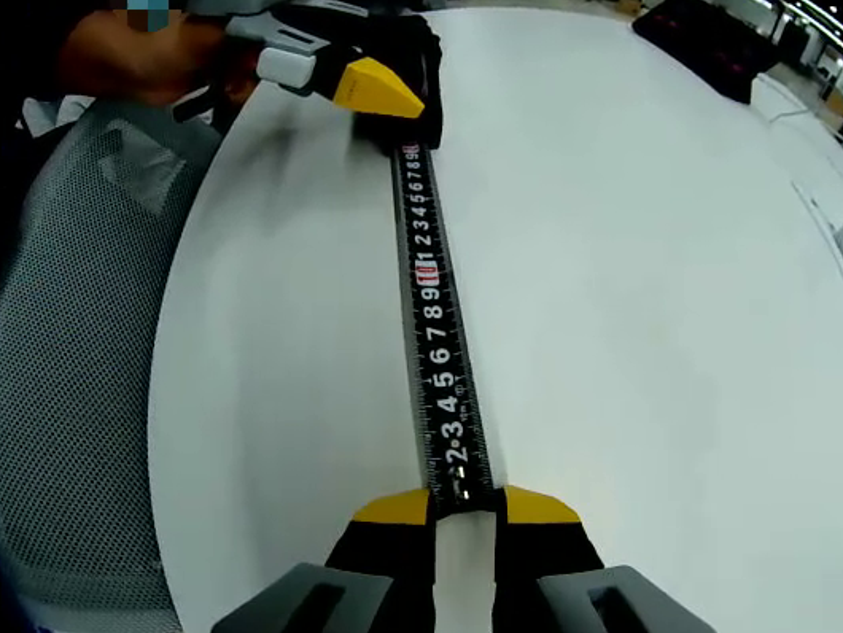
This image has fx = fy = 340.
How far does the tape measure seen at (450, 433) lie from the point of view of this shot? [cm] 11.4 cm
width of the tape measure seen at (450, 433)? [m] 0.022 m
